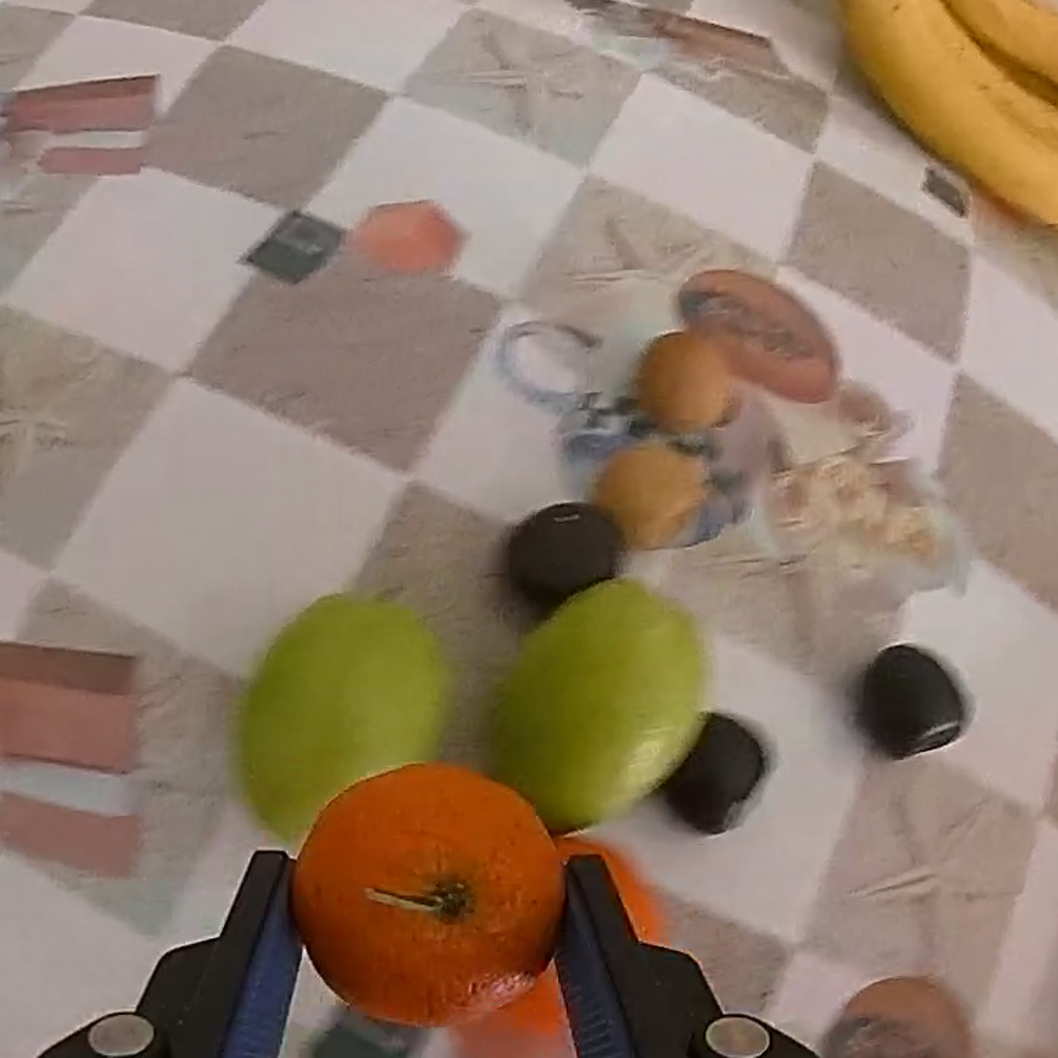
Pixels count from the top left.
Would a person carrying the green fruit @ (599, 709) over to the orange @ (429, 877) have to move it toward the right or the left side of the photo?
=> left
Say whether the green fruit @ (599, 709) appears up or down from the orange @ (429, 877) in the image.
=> up
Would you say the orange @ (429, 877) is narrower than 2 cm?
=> no
